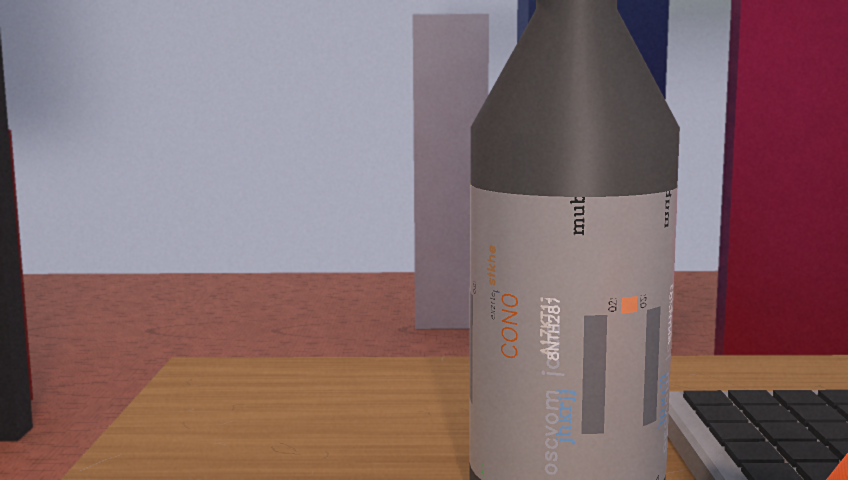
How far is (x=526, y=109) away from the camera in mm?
290

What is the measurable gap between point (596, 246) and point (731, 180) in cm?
208.6

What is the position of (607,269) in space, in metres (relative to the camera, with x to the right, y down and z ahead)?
(0.056, 0.009, 0.289)

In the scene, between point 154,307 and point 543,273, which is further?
point 154,307

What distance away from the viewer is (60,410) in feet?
9.44

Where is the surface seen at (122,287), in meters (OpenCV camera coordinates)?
(-1.434, 0.226, 4.525)

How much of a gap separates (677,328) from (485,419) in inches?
140.89

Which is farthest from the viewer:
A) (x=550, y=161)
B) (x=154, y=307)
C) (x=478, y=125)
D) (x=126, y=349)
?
(x=154, y=307)

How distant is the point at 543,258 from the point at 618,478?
0.248ft

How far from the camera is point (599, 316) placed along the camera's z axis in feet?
0.96

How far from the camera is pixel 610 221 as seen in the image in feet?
0.94

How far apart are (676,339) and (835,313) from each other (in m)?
1.30

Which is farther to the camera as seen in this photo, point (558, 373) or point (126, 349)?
point (126, 349)

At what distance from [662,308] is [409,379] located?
19.5 centimetres

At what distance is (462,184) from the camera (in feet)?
11.97

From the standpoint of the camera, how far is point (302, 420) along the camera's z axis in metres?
0.42

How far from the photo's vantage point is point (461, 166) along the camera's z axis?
11.933 feet

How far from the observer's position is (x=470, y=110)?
3600 mm

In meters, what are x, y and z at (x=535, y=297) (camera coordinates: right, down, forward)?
(0.034, 0.018, 0.294)

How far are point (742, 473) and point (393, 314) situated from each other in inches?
144.76

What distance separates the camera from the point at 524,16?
3378 mm

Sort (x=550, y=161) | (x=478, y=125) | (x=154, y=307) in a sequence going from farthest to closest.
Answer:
(x=154, y=307), (x=478, y=125), (x=550, y=161)
